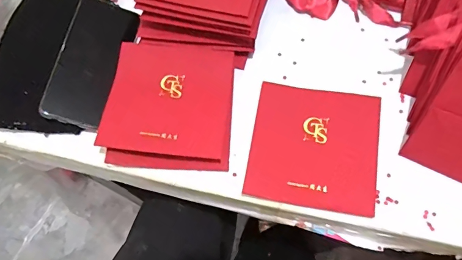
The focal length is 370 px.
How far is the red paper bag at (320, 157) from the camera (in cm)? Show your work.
Edge pixels: (251, 139), (377, 158)
Real size ≈ 14.3 cm
Size in pixels = √((377 − 251)² + (158 − 139)²) = 127 px
Depth = focal length × real size / size in pixels = 370 × 14.3 / 127 = 41.7 cm
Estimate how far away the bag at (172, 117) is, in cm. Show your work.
Edge pixels: (102, 114), (231, 113)
Real size ≈ 15.0 cm
Size in pixels = √((231 − 102)² + (114 − 113)²) = 129 px
Depth = focal length × real size / size in pixels = 370 × 15.0 / 129 = 43.0 cm
